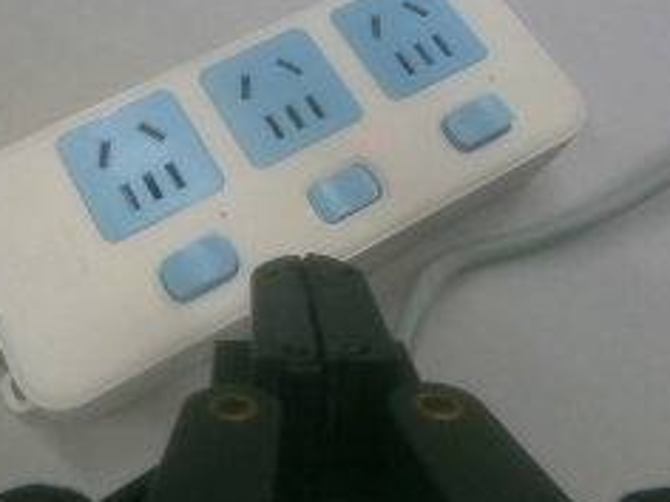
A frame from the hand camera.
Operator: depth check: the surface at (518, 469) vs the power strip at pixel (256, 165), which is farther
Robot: The power strip at pixel (256, 165)
